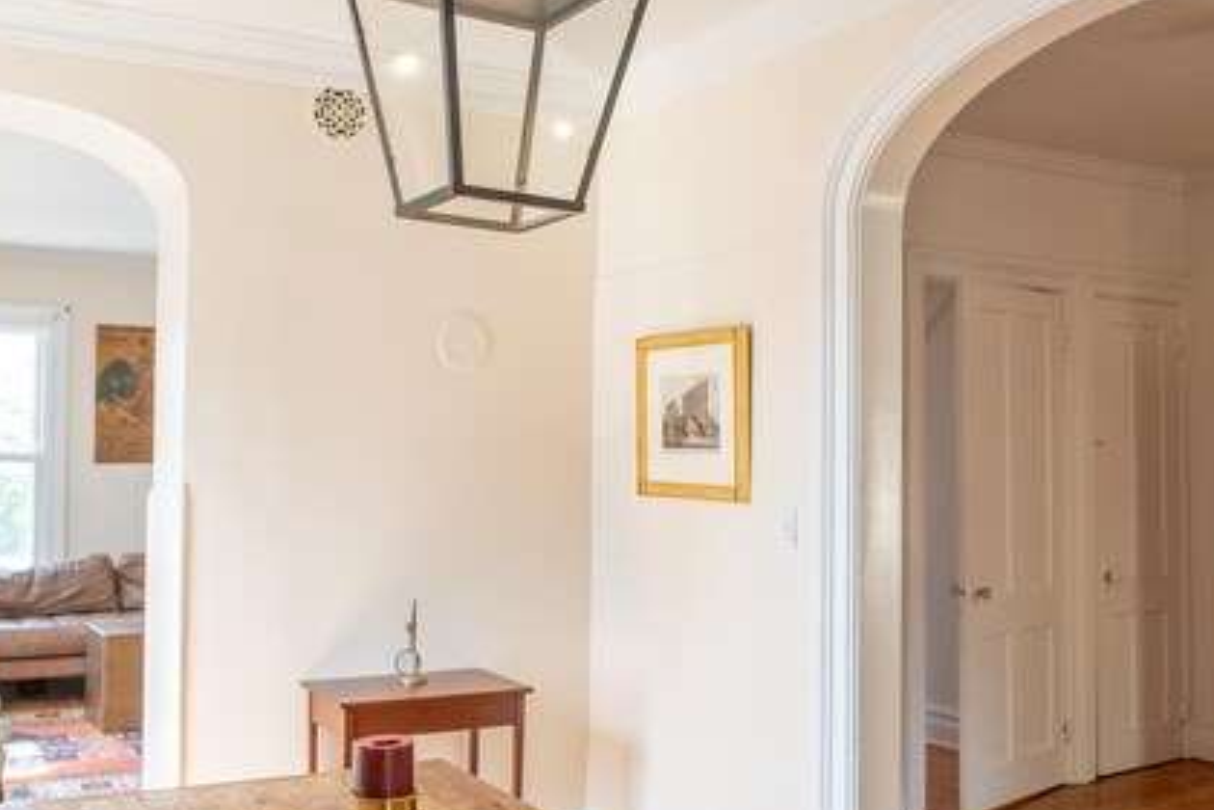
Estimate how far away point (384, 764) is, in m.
1.59
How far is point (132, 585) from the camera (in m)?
8.18
